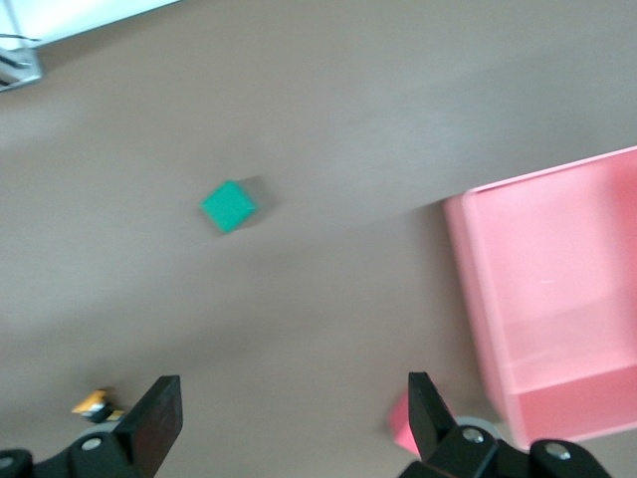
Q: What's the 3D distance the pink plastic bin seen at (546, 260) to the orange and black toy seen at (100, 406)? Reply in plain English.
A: ~655 mm
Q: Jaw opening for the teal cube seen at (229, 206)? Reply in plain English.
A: Just about 54 mm.
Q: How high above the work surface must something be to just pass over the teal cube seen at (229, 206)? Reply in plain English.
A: Its top is 52 mm up.
